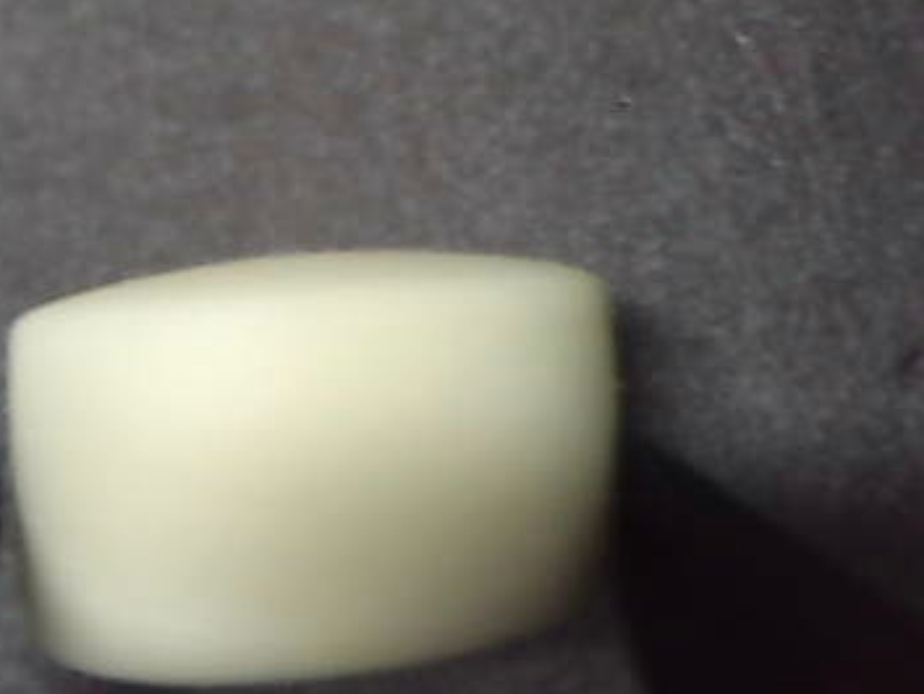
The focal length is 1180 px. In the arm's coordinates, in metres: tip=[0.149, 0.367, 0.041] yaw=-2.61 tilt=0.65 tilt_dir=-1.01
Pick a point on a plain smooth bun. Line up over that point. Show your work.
Plain smooth bun: at (315, 464)
Going straight down, the gripper lands at: (305, 478)
Offset right in the image ≈ 0.001 m
Offset up in the image ≈ -0.001 m
Image right, in the arm's axes = (cos(yaw), sin(yaw)) = (cos(-2.61), sin(-2.61)) = (-0.862, -0.507)
Image up, in the arm's axes = (-sin(yaw), cos(yaw)) = (0.507, -0.862)
Move = offset right · image right + offset up · image up = 0.001 · (-0.862, -0.507) + (-0.001) · (0.507, -0.862) = (-0.001, 0.000) m
New position = tip + move = (0.149, 0.367) + (-0.001, 0.000) = (0.148, 0.367) m
Length of the move = √((-0.001)² + 0.000²) = 0.001 m
Lined up before the move (within 0.02 m)? 0.001 < 0.02, so yes
